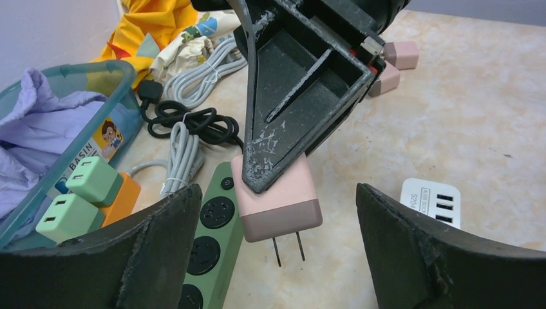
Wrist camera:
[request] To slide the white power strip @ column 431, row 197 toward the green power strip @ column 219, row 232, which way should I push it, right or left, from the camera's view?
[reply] left
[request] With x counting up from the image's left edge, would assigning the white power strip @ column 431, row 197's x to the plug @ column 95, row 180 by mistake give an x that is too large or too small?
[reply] too large
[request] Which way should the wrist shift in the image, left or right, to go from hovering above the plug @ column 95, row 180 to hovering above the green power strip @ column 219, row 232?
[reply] right
